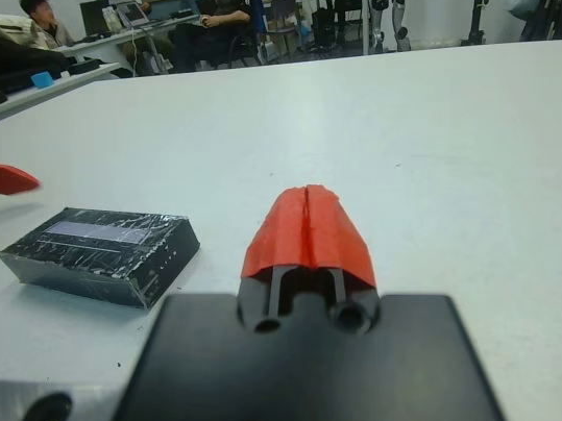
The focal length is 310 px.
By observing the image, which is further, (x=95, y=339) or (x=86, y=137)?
(x=86, y=137)

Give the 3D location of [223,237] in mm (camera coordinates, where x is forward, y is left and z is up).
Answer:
(220, 40, -19)

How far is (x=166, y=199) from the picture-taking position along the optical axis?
0.914ft

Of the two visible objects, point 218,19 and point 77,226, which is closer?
point 77,226

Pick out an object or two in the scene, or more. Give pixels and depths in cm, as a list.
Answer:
- lid (101, 252): 19.0 cm

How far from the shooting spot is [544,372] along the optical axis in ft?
0.356

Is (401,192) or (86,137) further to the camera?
(86,137)

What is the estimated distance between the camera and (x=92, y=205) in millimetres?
295

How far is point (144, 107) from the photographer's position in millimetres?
548

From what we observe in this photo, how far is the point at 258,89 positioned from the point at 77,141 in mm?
273

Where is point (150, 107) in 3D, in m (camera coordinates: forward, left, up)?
(0.541, 0.215, 0.170)

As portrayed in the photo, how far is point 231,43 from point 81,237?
2.447 metres

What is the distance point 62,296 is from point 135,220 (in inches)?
2.48

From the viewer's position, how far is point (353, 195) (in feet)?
0.752

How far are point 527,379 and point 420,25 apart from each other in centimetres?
298.0

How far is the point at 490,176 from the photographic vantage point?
214 mm

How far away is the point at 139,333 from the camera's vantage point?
16.6 cm

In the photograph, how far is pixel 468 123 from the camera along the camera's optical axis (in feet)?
0.938
